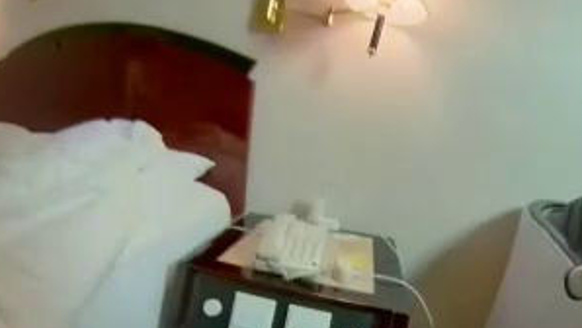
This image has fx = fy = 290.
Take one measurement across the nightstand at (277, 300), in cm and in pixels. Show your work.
True span ≈ 50.4 cm
Edge pixels: (179, 310), (403, 289)
Span in the image = sqrt((403 - 179)^2 + (310 - 289)^2) = 225 px
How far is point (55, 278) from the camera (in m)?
0.33
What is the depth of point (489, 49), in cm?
78.9
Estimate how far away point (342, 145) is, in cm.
94.8
